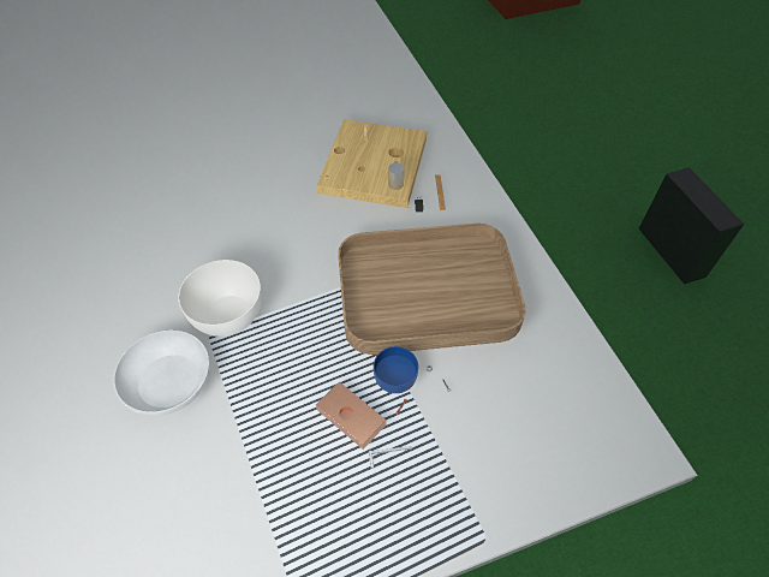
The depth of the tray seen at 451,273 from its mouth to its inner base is 1.3 inches.
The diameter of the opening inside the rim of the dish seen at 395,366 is 2.8 inches.
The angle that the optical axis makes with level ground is 54°.
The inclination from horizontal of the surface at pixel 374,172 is 0°.
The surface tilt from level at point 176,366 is 0°.
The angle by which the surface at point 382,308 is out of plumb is 90°.
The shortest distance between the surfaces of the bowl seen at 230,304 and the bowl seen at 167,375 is 0.5 inches.
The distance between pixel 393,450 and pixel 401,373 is 5.2 inches.
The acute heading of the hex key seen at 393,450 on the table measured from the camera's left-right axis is 8°.
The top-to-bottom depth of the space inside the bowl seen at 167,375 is 1.4 inches.
